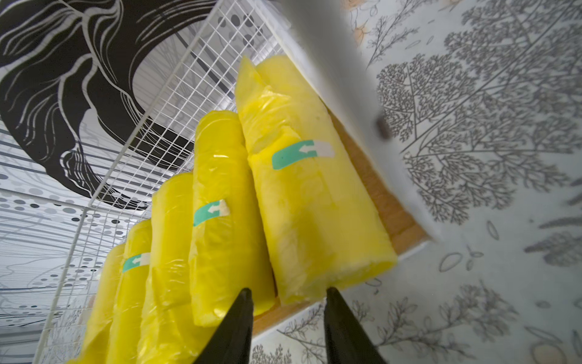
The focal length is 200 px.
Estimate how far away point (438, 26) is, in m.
0.13
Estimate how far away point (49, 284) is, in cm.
46.2
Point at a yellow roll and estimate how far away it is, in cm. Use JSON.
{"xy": [328, 241], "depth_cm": 7.1}
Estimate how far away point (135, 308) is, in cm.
15.5
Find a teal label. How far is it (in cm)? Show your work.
Pixel: (304, 149)
Opposite edges: (272, 159), (330, 145)
Apparent span = sqrt((330 - 272)**2 + (159 - 145)**2) = 60 px
Physical span ~ 2.7 cm
Distance = focal length * physical span / apparent span = 200 * 2.7 / 60 = 9.0 cm
